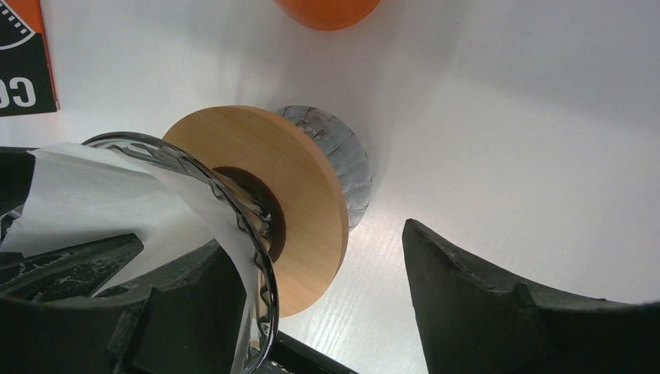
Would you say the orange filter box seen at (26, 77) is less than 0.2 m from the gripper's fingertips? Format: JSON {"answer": false}
